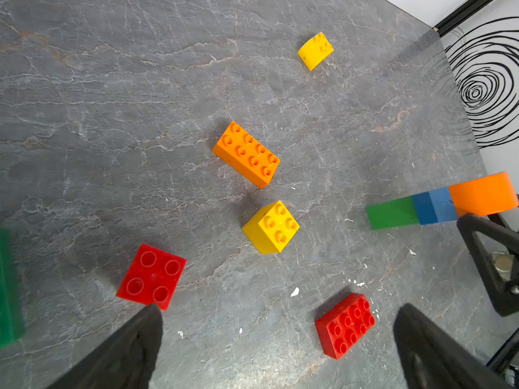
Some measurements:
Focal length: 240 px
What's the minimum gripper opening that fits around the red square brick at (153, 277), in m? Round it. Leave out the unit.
0.03

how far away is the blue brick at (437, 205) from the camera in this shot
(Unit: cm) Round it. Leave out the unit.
25

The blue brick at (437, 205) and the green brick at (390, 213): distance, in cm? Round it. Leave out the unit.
6

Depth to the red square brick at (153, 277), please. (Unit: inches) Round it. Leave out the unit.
6

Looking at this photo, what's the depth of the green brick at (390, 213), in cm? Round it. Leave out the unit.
30

